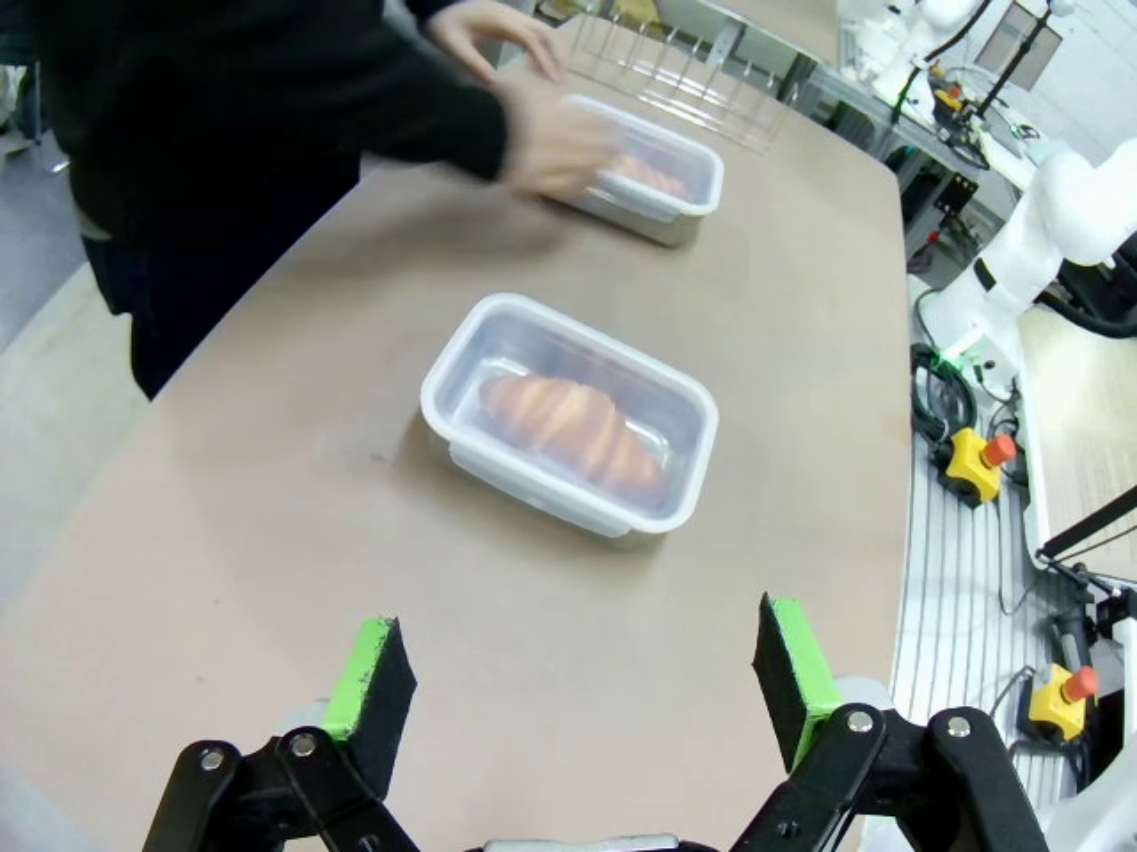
Seen from the camera, the golden croissant lies at a depth of 17.4 inches.
Based on the photo, the length of the golden croissant is estimated at 5.7 inches.
